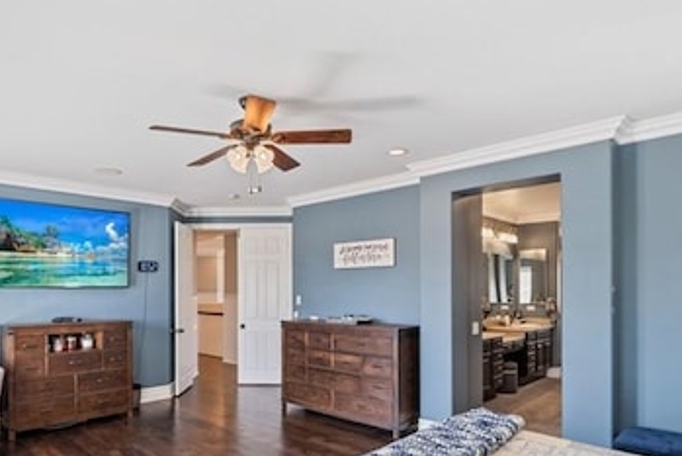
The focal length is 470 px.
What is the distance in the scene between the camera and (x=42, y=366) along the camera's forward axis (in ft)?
12.7

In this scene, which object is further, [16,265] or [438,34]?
[16,265]

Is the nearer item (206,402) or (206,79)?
(206,79)

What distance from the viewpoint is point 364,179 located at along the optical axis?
513 centimetres

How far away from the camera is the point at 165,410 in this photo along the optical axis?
190 inches

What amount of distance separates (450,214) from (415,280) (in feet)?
2.77

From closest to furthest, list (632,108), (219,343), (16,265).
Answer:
(632,108) < (16,265) < (219,343)

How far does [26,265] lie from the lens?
430cm

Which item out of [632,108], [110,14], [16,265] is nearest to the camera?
[110,14]

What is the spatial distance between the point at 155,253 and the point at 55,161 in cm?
172

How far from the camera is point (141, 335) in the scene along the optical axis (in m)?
5.17

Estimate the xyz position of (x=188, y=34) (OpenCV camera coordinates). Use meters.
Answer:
(-0.70, -0.85, 2.15)

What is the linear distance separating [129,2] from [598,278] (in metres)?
3.36

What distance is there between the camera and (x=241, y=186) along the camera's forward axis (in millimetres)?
5192

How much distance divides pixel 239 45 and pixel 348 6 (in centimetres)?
55

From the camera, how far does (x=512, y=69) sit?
2.73 metres

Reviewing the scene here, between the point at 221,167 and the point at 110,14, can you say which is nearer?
the point at 110,14

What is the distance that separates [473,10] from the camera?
7.09ft

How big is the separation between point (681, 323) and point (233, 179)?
3809 millimetres

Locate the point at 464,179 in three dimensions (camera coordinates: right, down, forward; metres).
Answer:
(1.00, -0.38, 4.34)

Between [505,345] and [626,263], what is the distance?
2.76 meters

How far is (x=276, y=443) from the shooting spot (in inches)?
154

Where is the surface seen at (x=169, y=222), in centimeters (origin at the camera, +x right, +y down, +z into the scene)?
(-216, -5, 562)
